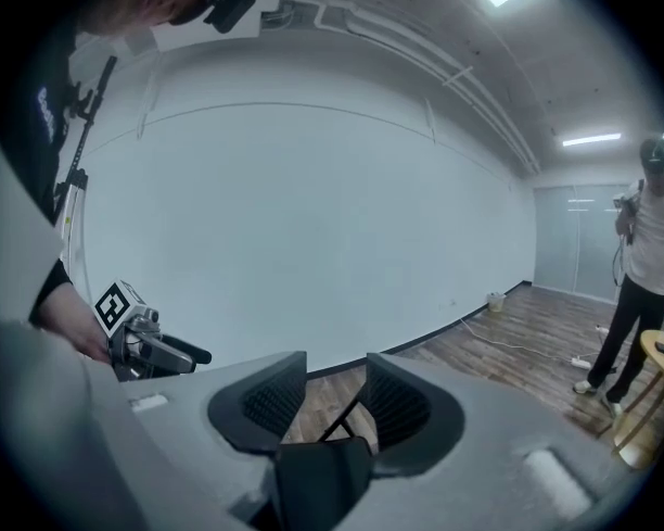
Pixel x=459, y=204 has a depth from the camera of 1449 mm.
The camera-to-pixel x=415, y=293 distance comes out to 1370 mm.
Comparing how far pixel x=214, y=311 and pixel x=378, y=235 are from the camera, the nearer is pixel x=214, y=311.
